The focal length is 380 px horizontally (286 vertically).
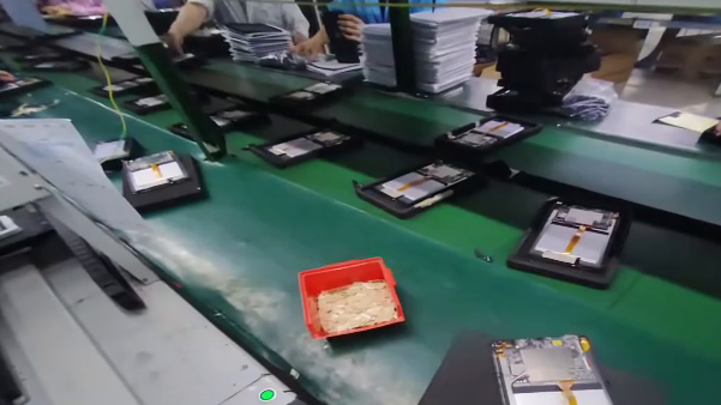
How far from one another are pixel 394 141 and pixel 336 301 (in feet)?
2.177

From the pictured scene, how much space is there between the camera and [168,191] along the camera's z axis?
0.954m

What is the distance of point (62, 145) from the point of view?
0.587m

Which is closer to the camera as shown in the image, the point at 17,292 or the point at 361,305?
the point at 361,305

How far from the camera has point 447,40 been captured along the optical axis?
4.282ft

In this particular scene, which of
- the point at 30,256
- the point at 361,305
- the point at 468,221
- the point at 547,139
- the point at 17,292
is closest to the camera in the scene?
the point at 361,305

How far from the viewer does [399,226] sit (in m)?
0.712

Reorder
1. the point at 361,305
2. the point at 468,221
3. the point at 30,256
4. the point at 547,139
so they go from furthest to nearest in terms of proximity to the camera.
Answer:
the point at 547,139
the point at 30,256
the point at 468,221
the point at 361,305

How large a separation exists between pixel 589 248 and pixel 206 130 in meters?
0.932

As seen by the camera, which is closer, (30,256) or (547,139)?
(30,256)

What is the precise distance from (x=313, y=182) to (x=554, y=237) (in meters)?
0.539

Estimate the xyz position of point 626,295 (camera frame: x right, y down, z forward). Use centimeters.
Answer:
(37.7, 16.6, 47.0)

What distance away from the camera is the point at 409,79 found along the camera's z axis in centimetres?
139.2

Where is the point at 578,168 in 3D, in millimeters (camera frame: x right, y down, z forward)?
(479, -103, 830)

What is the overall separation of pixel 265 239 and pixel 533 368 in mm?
547

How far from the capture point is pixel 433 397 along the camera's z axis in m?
0.365

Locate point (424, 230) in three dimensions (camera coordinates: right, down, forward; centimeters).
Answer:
(11.4, 6.4, 68.9)

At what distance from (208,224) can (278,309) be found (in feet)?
1.118

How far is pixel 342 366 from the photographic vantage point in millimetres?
454

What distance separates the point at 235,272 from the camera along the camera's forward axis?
671 millimetres

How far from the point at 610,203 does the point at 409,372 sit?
56.0 centimetres

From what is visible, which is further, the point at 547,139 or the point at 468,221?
the point at 547,139

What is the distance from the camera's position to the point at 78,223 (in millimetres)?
664
